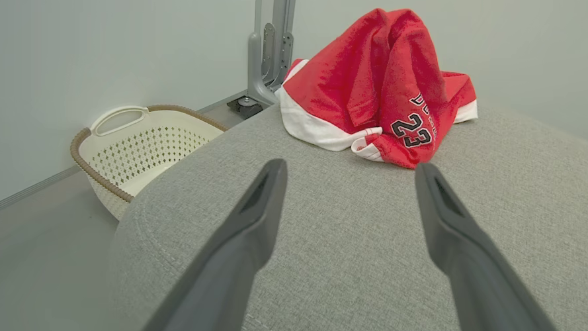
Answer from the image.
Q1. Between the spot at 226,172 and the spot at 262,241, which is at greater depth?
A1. the spot at 226,172

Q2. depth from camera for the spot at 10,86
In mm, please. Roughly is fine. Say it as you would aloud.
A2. four hundred ninety millimetres

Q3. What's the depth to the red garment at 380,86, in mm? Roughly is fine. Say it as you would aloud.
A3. three hundred eight millimetres

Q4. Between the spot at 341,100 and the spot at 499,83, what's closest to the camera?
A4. the spot at 341,100

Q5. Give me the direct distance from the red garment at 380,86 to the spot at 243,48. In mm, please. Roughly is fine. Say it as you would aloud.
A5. six hundred seventeen millimetres

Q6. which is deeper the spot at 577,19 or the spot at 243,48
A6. the spot at 243,48

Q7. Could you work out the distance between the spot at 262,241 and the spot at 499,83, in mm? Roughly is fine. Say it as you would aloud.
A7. eight hundred twelve millimetres

